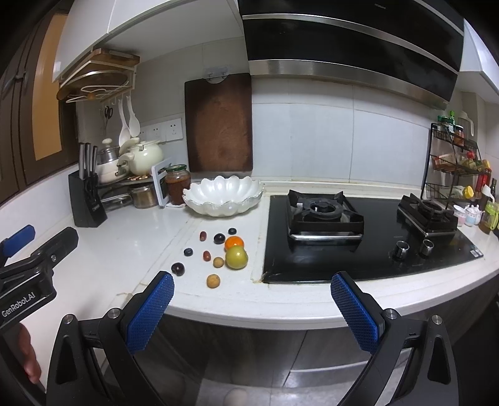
Please compare the black gas hob at pixel (x=292, y=261) and the white scalloped bowl and say which is nearer to the camera.
Answer:
black gas hob
For a 2.2 cm opening, is the yellow-green round fruit at pixel (x=236, y=257) narrow enough? Answer yes or no.
Answer:
No
